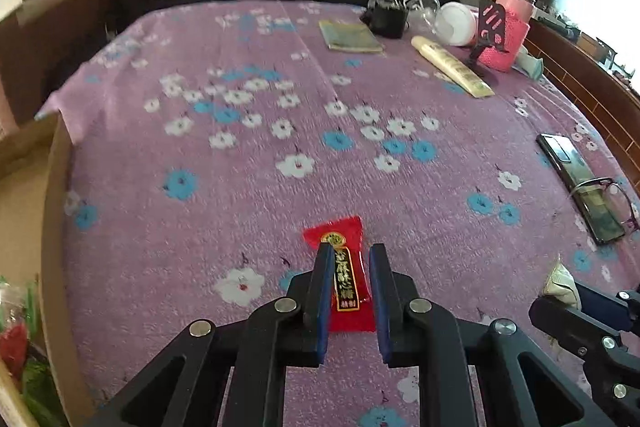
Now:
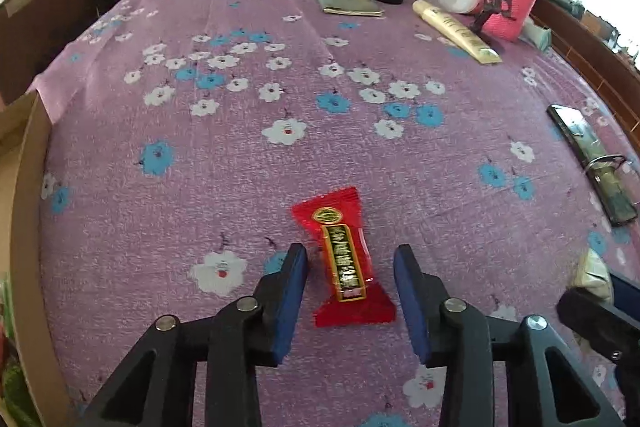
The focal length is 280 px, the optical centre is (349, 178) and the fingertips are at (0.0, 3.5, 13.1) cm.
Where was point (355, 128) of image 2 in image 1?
[357, 164]
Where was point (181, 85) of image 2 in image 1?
[199, 118]
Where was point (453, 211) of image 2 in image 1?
[443, 236]
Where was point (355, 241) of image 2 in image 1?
[354, 261]
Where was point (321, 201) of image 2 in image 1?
[328, 227]
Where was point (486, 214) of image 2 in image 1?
[473, 238]
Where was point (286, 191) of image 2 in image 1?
[297, 218]
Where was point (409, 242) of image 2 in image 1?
[403, 262]
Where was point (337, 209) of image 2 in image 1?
[341, 234]
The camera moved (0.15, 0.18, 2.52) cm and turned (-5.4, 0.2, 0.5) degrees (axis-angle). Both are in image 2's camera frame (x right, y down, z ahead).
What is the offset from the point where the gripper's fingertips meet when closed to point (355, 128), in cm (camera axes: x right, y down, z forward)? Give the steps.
Same point in image 1: (357, 164)
Lens distortion: small
Corrected for the turn = (357, 164) rotated by (5.4, -0.2, -0.5) degrees = (356, 137)
Parallax in y = 137 − 128 = 9 px, too small to triangulate
Depth ≈ 18.3 cm
Right of the camera = (x − centre x) × depth / focal length = (355 − 349) × 18.3 / 280 = 0.4 cm
Down from the camera = (y − centre y) × depth / focal length = (128 − 178) × 18.3 / 280 = -3.3 cm
From the fingertips = (right, down, depth) − fingertips = (0.4, -3.3, 18.3) − (0.0, 3.5, 13.1) = (0.4, -6.8, 5.2) cm
If I closed now, would that point be between the fingertips? no
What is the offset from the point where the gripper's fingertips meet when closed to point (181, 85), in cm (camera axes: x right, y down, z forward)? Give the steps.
Same point in image 1: (199, 118)
Lens distortion: too large to triangulate
Depth ≈ 18.3 cm
Right of the camera ≈ -13.2 cm
Down from the camera ≈ -7.3 cm
From the fingertips = (right, down, depth) − fingertips = (-13.2, -7.3, 18.3) − (0.0, 3.5, 13.1) = (-13.2, -10.8, 5.2) cm
If I closed now, would that point be between the fingertips? no
